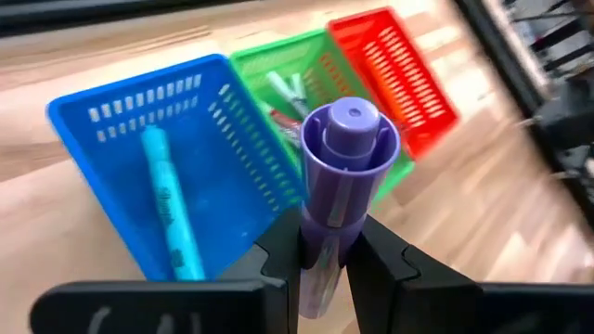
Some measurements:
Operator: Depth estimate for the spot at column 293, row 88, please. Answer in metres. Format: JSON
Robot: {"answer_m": 0.299}
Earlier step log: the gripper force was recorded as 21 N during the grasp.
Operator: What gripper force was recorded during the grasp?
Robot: The recorded gripper force was 21 N.
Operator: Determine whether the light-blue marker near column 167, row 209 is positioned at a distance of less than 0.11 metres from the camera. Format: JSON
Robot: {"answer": false}
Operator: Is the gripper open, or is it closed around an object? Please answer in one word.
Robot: Closed
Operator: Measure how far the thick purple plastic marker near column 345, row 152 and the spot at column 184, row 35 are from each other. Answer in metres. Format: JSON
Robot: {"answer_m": 0.268}
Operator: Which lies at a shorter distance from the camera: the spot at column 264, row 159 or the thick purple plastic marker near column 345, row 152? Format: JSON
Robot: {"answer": "thick purple plastic marker near column 345, row 152"}
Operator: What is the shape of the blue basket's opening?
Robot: Roughly rectangular
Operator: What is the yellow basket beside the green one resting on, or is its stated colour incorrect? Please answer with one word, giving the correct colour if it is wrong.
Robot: Red
